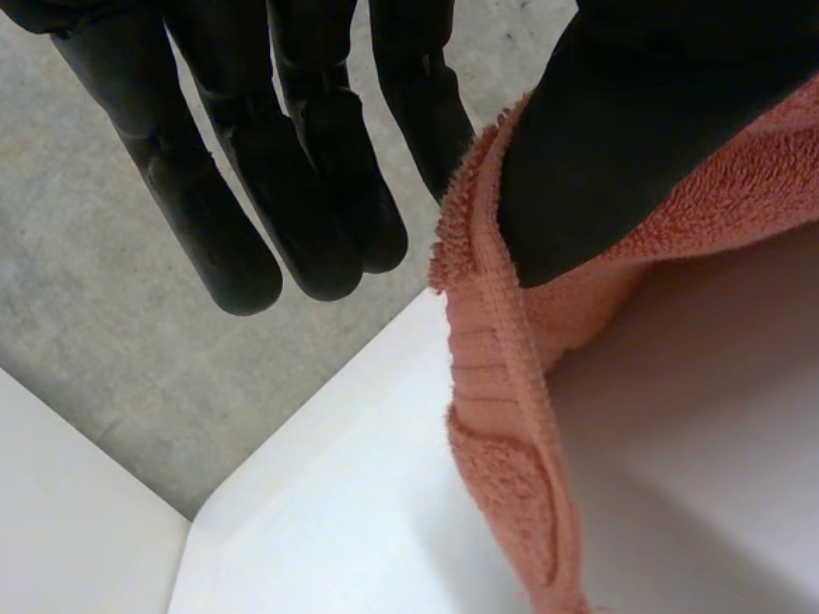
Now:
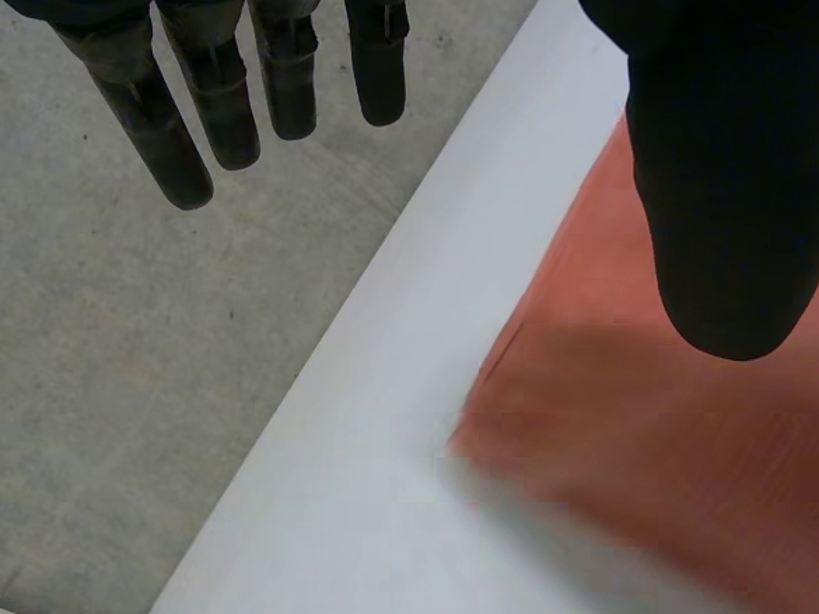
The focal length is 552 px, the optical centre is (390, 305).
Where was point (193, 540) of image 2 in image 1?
[264, 442]
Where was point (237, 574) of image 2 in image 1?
[307, 474]
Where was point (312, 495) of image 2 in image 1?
[395, 421]
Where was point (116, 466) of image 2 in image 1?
[216, 357]
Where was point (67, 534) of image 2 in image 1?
[163, 404]
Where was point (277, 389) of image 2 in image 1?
[371, 327]
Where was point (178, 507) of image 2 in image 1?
[258, 408]
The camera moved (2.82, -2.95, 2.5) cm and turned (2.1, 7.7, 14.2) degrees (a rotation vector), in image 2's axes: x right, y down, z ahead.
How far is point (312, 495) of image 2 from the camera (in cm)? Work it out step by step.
Match in image 1: (395, 421)
Lens distortion: small
Corrected for the turn = (395, 421) rotated by (-2.1, -7.7, -14.2) degrees = (352, 447)
Parallax in y = 447 − 495 = -48 px
Pixels from centre = 447 − 305 = 142 px
Depth = (focal length × move down − pixels from centre × move ahead) ÷ parallax = (552 × (-2.95) − 142 × 2.5) ÷ (-48) = (-1628.4 − 355) ÷ (-48) = -1983.4 ÷ (-48) = 41.3 cm
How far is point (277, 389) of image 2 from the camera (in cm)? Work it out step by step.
Match in image 1: (371, 327)
Lens distortion: small
Corrected for the turn = (371, 327) rotated by (-2.1, -7.7, -14.2) degrees = (305, 361)
Parallax in x = 305 − 277 = 28 px
Pixels from centre = 305 − 390 = -85 px
Depth = (focal length × move right − pixels from centre × move ahead) ÷ parallax = (552 × 2.82 − (-85) × 2.5) ÷ 28 = (1556.64 − (-212.5)) ÷ 28 = 1769.14 ÷ 28 = 63.2 cm
